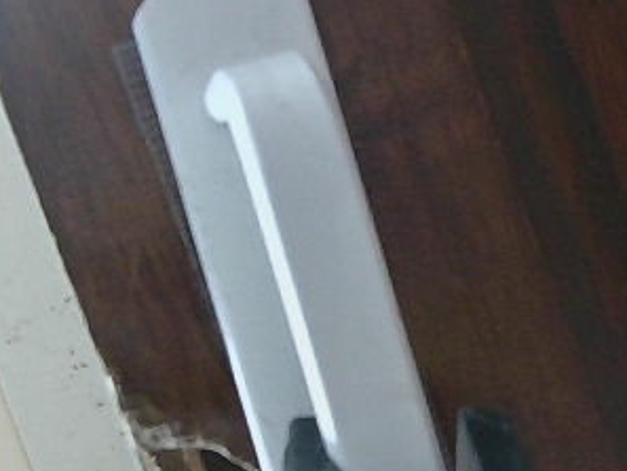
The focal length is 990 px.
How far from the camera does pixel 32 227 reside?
26.0 centimetres

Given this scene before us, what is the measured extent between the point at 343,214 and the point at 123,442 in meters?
0.142

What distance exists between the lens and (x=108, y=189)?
0.846ft

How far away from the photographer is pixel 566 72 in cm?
27.6

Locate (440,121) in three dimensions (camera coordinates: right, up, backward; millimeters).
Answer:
(35, 31, -271)

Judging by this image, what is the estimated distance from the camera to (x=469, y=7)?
273mm

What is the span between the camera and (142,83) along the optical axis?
0.851ft

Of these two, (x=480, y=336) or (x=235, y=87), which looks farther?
(x=480, y=336)

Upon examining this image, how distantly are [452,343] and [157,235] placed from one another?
0.276 feet

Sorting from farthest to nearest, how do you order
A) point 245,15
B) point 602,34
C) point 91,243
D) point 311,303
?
point 602,34
point 91,243
point 245,15
point 311,303

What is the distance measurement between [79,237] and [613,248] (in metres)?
0.145

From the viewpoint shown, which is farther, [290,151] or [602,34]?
[602,34]

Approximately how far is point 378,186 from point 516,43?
0.186 ft

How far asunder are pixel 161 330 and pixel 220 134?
0.103 m

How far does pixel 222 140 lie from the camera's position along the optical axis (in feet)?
0.545

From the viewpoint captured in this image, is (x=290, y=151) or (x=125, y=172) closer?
(x=290, y=151)

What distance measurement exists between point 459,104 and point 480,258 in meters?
0.043

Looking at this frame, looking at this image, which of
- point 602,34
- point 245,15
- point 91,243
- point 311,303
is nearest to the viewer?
point 311,303

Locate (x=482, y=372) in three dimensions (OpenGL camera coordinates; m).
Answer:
(0.046, -0.037, -0.268)

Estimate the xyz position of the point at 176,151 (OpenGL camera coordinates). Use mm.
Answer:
(-23, 14, -168)

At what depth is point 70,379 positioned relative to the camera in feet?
0.854

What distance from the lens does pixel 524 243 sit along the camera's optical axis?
272 mm

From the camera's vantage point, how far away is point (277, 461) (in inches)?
6.84
